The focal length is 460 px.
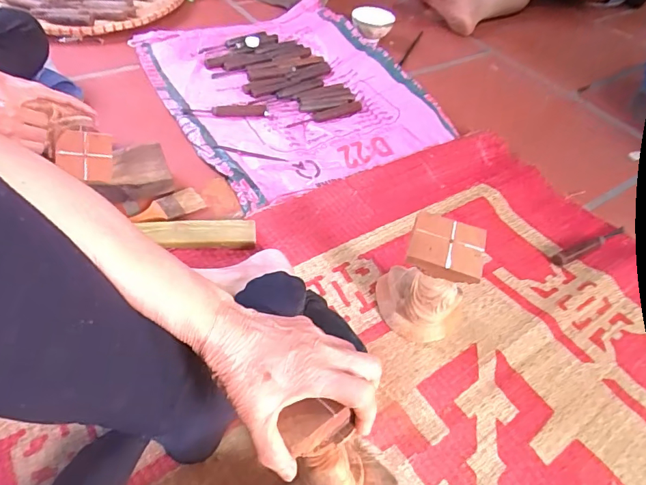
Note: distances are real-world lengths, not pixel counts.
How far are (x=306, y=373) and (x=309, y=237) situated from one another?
37.8cm

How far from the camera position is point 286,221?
70.6 cm

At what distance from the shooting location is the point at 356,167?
2.633 feet

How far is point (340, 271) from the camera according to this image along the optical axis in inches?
25.43

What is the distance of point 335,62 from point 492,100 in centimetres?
35.2

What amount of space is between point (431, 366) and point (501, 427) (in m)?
0.101

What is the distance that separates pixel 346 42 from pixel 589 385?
829 mm

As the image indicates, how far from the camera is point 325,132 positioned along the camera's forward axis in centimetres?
85.2

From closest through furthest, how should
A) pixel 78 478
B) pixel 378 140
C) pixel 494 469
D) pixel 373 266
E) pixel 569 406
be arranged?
1. pixel 78 478
2. pixel 494 469
3. pixel 569 406
4. pixel 373 266
5. pixel 378 140

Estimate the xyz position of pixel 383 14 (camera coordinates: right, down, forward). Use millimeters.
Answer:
(145, -545, 1092)

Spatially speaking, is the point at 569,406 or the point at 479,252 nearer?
the point at 479,252

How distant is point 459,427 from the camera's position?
0.524 m

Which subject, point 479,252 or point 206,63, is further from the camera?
point 206,63

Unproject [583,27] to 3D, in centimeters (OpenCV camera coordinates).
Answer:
(73.1, -60.3, 128.2)

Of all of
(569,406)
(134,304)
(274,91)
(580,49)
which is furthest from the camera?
(580,49)

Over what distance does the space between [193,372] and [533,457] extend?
0.389 m

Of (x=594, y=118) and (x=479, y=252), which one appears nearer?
(x=479, y=252)

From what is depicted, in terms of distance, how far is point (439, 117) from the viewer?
0.886 metres

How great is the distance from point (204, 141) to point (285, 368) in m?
0.582

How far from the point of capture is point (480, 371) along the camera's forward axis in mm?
569

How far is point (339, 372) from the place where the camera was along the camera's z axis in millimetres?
334

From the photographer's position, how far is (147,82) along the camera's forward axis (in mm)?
944

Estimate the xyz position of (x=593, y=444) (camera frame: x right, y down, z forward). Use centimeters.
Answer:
(31.1, 23.2, 52.4)
